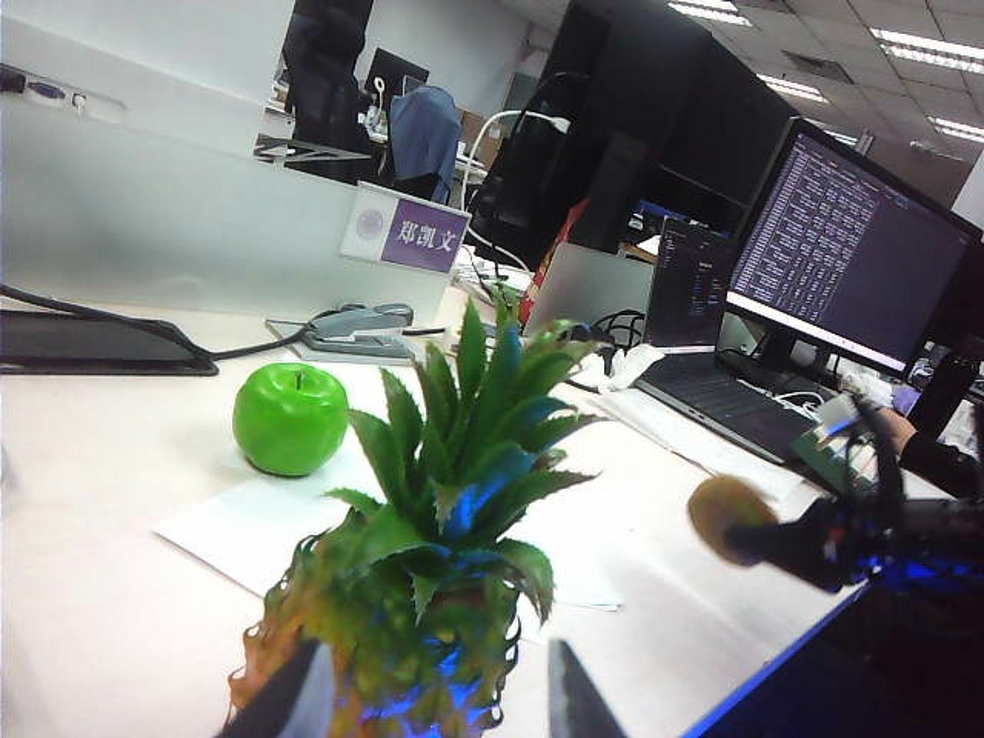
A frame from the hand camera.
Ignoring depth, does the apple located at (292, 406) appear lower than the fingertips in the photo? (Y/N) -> N
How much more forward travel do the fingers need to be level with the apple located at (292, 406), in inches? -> around 13.1 in
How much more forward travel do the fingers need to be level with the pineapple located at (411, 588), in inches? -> around 4.2 in
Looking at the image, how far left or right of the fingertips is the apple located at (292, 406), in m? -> left by 0.137 m
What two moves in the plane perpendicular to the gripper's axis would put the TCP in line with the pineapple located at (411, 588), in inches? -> left by 0.9 in, down by 3.9 in
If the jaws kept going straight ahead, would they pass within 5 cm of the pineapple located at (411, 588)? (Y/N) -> N
